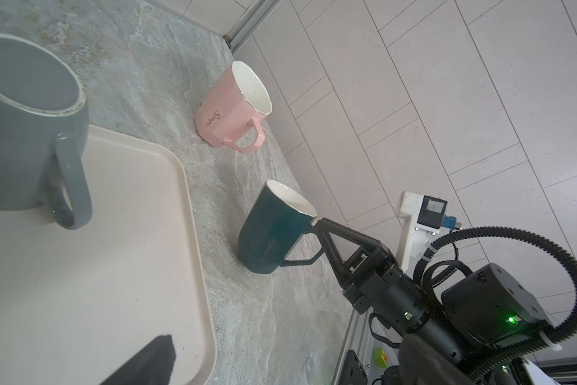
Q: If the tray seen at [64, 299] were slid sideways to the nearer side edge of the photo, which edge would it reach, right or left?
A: left
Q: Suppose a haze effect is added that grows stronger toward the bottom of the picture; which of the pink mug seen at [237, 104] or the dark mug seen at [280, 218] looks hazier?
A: the dark mug
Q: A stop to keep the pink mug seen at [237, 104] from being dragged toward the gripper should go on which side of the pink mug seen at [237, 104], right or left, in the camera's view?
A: right
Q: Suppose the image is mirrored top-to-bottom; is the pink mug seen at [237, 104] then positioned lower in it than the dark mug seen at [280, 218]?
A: yes
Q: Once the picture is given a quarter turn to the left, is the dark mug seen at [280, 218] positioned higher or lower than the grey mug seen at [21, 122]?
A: higher
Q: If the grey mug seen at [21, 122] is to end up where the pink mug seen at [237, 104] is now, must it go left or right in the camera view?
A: right
